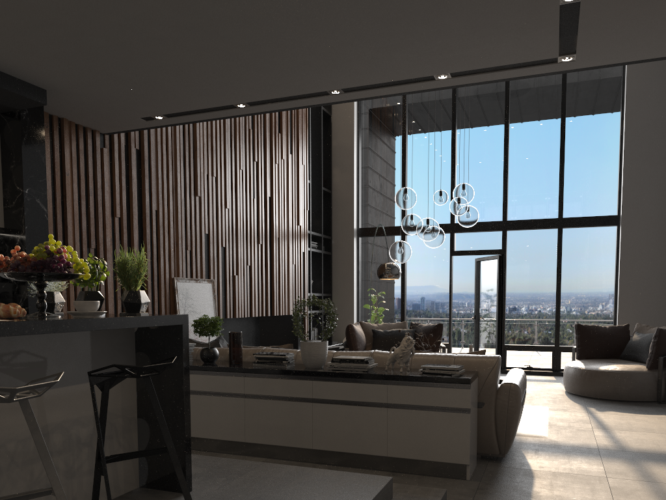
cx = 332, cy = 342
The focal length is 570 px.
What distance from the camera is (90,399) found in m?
2.67

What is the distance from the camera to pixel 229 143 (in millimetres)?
6739

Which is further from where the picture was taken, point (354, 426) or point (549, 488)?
point (354, 426)

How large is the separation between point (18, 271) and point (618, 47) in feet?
11.0

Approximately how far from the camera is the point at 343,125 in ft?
33.2

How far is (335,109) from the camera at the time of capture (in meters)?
10.1

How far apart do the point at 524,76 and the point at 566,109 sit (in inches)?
247

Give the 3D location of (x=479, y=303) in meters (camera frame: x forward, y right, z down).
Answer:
(10.30, 2.65, -0.72)

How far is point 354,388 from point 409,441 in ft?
1.75

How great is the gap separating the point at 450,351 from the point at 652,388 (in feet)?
11.9

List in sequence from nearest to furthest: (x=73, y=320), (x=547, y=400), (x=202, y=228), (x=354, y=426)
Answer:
(x=73, y=320) < (x=354, y=426) < (x=202, y=228) < (x=547, y=400)

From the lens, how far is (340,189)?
1020 cm

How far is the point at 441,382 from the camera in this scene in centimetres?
386

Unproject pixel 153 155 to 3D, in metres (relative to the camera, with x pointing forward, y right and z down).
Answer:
(5.47, -1.73, -1.79)

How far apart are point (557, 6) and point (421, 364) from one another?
241 centimetres

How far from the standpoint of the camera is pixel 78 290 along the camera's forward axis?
4.64m

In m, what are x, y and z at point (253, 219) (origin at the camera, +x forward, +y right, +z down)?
(7.32, -1.02, -1.58)

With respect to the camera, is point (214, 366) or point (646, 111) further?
point (646, 111)

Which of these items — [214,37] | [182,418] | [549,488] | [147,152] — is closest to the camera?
[182,418]

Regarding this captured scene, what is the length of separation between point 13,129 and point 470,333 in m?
11.9

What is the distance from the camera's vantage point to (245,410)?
14.6ft

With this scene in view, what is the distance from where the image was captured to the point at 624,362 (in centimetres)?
742

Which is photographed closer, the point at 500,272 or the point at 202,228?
the point at 202,228
